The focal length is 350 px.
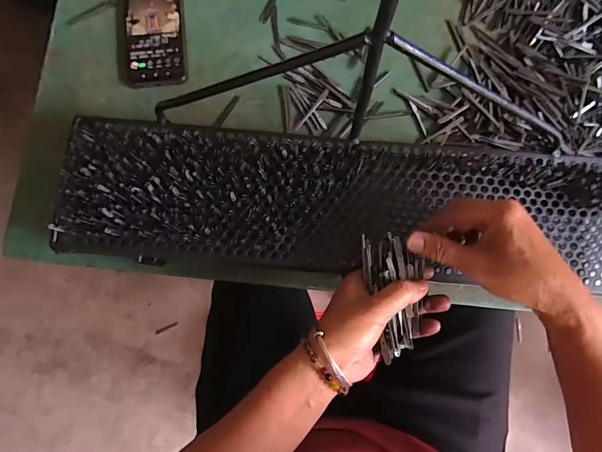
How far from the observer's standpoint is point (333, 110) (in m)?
0.454

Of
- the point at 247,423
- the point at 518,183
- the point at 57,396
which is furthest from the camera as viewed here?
the point at 57,396

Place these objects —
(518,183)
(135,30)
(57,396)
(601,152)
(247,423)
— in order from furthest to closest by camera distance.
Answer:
(57,396) > (135,30) > (601,152) > (518,183) > (247,423)

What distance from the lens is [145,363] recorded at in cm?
101.9

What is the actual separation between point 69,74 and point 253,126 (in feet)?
0.775

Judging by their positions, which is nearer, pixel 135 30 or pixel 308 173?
pixel 308 173

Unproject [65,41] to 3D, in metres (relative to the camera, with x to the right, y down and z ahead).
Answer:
(-0.295, -0.232, 0.483)

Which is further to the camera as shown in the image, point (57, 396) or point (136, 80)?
point (57, 396)

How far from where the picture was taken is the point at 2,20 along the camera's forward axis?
131.3 centimetres

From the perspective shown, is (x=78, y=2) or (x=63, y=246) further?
(x=78, y=2)

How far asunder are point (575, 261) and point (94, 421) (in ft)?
3.890

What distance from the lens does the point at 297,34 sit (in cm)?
48.2

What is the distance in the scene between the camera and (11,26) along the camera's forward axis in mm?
1326

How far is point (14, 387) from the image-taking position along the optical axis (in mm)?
1075

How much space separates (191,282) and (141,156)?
0.741 m

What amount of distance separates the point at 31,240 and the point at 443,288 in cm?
49.2

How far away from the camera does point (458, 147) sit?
43.7 centimetres

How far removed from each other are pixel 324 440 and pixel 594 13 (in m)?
0.600

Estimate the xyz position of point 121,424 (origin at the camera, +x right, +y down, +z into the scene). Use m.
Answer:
(-0.491, 0.549, 0.999)

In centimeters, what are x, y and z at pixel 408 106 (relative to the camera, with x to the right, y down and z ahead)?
(13.9, -15.2, 44.9)

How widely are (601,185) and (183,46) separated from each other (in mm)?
516

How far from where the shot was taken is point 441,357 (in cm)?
43.5

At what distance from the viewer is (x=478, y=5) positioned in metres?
0.469
